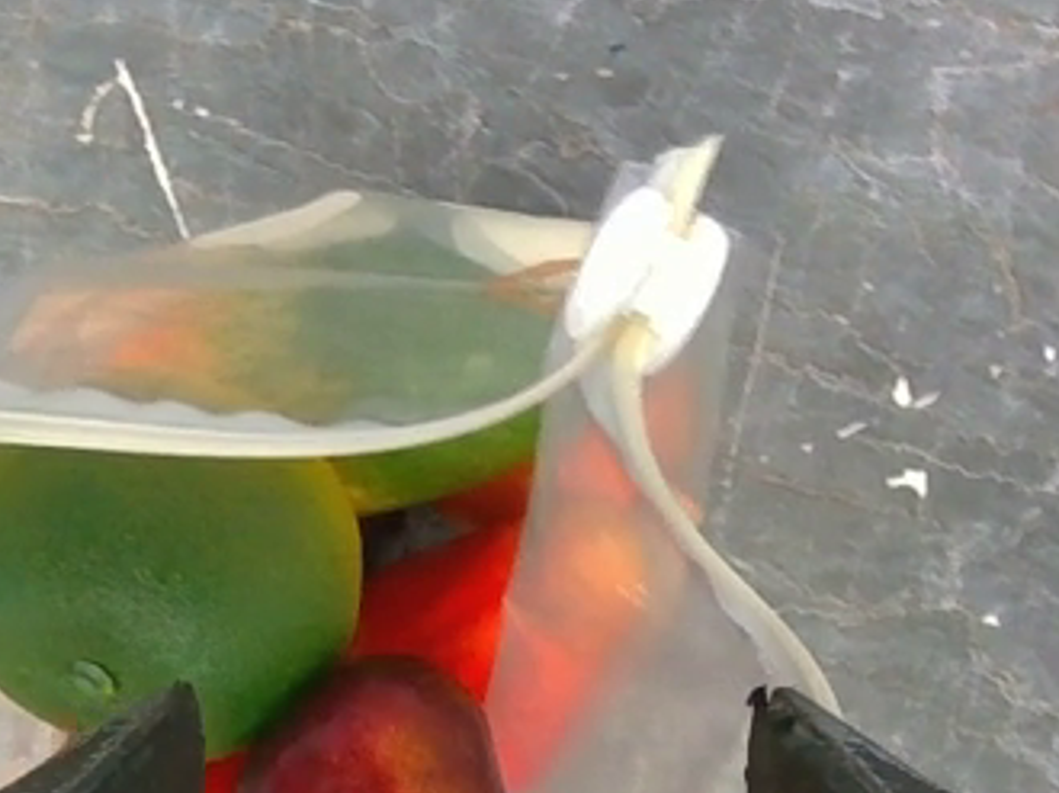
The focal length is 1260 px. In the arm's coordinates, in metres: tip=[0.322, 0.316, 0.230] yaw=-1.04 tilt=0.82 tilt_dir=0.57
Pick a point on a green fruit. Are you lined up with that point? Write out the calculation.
Green fruit: at (113, 576)
Spot straight below the gripper: (500, 606)
Gap right in the image: about -0.062 m
Gap up in the image: about 0.011 m
Image right, in the arm's axes = (cos(yaw), sin(yaw)) = (cos(-1.04), sin(-1.04)) = (0.506, -0.862)
Image up, in the arm's axes = (-sin(yaw), cos(yaw)) = (0.862, 0.506)
Move = gap right * image right + gap up * image up = -0.062 * (0.506, -0.862) + 0.011 * (0.862, 0.506) = (-0.022, 0.059) m
Target = tip + move = (0.322, 0.316) + (-0.022, 0.059) = (0.300, 0.375) m
Distance to move = sqrt((-0.022)^2 + 0.059^2) = 0.063 m
Lined up (within 0.02 m)? 0.063 >= 0.02, so no
